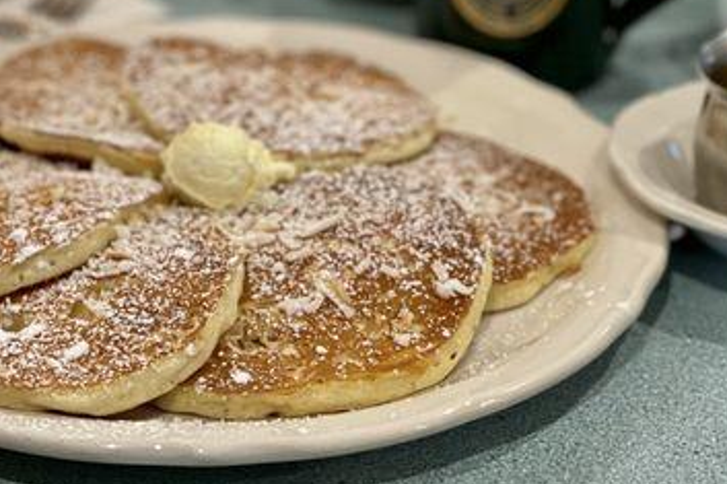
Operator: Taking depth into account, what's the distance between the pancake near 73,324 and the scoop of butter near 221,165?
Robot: Approximately 84 mm.
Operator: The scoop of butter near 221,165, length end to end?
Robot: Best guess, 45 mm.
